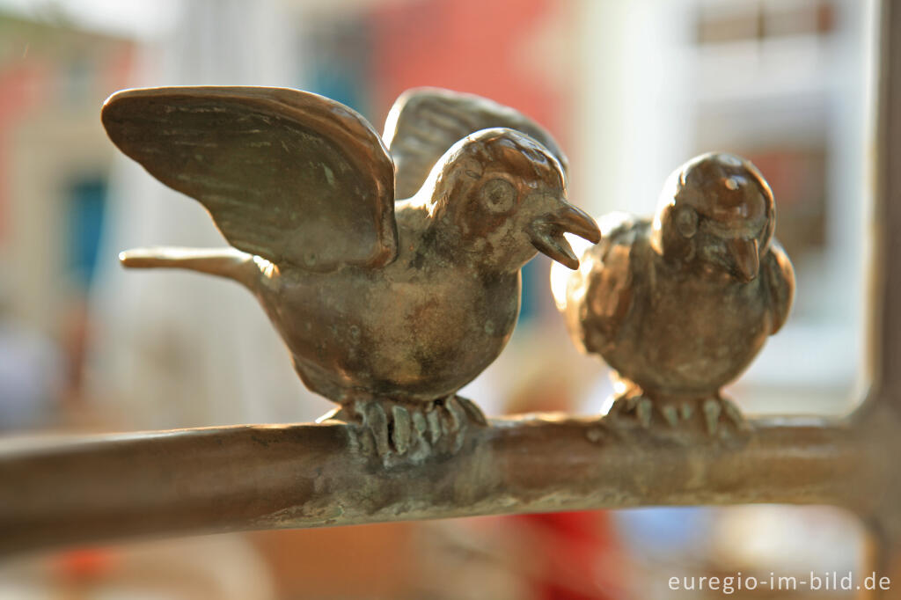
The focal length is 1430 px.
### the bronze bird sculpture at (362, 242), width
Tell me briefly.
8.3 cm, roughly.

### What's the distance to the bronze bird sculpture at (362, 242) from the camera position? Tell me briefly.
About 36.9 cm.

